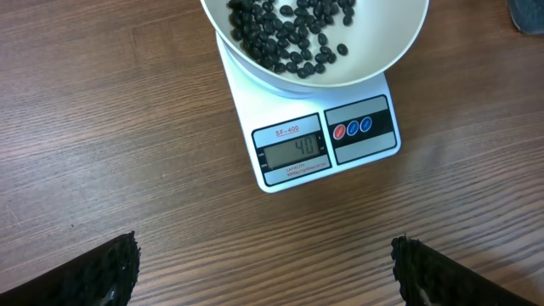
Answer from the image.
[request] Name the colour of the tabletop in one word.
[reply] Brown
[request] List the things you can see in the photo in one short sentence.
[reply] There is a white bowl of dark beans, a digital scale, a wooden surface, a dark object in the top right corner and two black gripper fingers.
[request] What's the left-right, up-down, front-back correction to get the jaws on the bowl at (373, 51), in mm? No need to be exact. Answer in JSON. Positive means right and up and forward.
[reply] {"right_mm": 83, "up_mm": 48, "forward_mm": 169}
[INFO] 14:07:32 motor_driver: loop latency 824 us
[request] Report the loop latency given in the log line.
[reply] 824 us
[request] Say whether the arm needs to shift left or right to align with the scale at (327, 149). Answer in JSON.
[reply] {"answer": "right"}
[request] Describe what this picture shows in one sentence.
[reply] A white bowl holding dark beans sits on a digital kitchen scale on a wooden surface, with black gripper fingers at the bottom edge.
